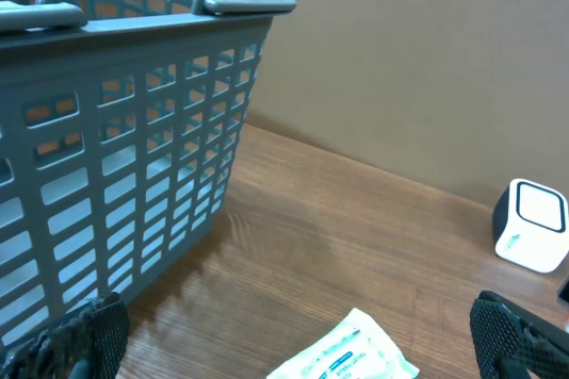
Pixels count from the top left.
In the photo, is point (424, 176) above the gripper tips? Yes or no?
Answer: Yes.
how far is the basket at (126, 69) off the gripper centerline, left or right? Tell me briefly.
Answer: 3.7 in left.
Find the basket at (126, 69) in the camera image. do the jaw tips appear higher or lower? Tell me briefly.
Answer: The jaw tips are lower in the camera image.
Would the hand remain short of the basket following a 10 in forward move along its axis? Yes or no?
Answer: No
